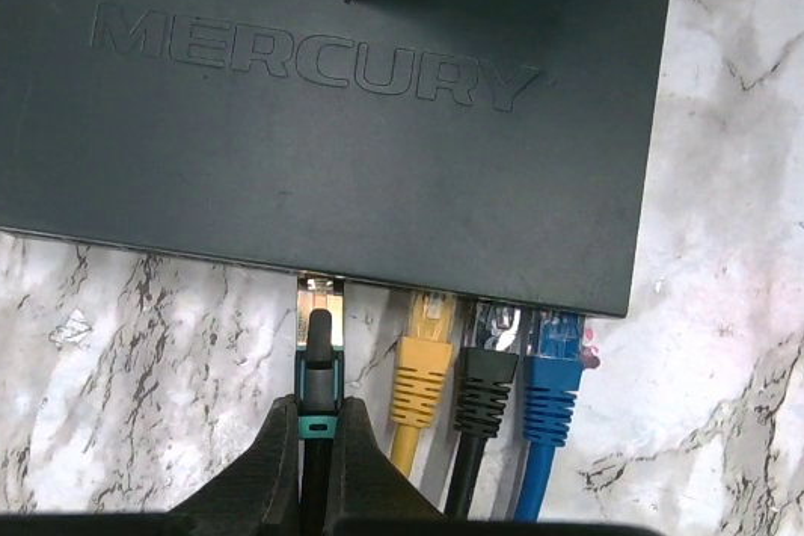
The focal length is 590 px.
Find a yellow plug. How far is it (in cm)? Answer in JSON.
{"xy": [424, 357], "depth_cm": 14.8}
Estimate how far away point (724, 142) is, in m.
0.17
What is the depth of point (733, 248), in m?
0.17
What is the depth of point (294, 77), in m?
0.14
